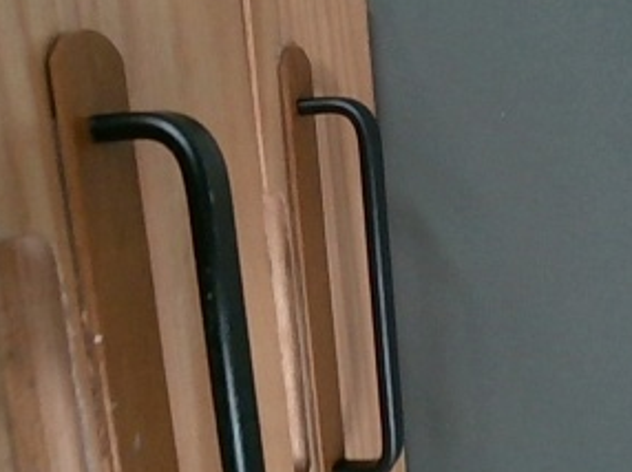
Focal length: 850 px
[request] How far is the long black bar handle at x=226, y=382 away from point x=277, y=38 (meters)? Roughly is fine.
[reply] 0.17 meters
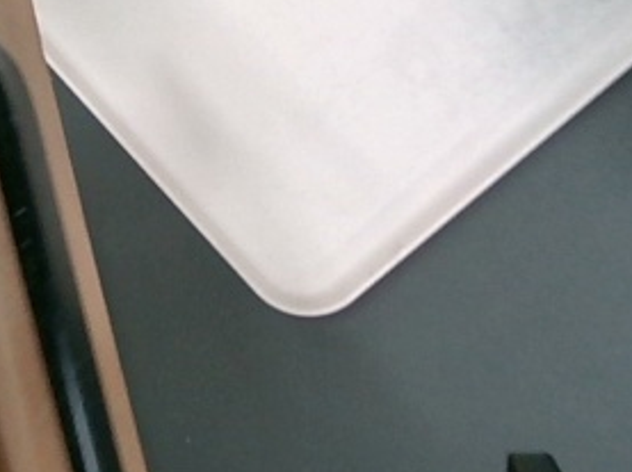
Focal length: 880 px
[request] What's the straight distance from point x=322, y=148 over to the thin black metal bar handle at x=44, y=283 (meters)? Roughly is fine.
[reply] 0.28 meters
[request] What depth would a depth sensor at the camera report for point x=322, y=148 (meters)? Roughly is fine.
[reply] 0.44 meters
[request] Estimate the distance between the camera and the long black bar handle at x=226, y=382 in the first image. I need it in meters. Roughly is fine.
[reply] 0.22 meters
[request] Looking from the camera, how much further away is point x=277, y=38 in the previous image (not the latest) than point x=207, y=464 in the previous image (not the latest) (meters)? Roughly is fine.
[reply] 0.09 meters
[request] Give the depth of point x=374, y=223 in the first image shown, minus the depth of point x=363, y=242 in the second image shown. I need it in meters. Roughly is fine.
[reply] -0.10 meters
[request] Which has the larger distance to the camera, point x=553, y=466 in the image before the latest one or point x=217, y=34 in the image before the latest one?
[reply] point x=553, y=466 in the image before the latest one
